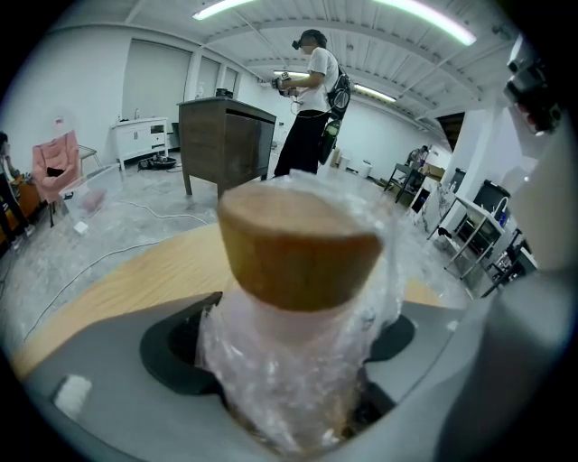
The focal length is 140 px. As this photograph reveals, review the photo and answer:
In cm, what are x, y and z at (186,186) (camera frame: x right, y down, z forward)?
(-89.7, -38.9, 103.0)

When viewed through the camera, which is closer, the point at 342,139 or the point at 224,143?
the point at 224,143

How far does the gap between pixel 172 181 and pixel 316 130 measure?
5.257 feet

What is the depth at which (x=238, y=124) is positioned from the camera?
776mm

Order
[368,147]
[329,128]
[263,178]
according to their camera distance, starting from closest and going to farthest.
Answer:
[329,128] → [263,178] → [368,147]

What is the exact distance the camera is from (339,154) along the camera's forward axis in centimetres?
428.5

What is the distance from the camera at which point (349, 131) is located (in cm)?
409.6

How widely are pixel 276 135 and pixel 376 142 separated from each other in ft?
12.87

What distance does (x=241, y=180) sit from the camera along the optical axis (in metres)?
1.12

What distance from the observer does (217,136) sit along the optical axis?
0.70m

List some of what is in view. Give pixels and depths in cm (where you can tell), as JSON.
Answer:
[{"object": "thick wooden lid", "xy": [298, 239]}, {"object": "container", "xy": [298, 299]}, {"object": "dark cabinet", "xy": [227, 136], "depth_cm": 72.7}]

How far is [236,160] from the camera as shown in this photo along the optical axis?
93.0cm

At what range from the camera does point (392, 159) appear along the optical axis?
4.08m

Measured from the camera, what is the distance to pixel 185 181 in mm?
999

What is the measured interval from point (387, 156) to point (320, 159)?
5.06 metres

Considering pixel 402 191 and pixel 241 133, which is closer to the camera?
pixel 241 133

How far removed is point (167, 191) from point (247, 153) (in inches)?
34.45

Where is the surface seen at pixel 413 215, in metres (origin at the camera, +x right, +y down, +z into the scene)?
(2.266, -0.260, 1.917)
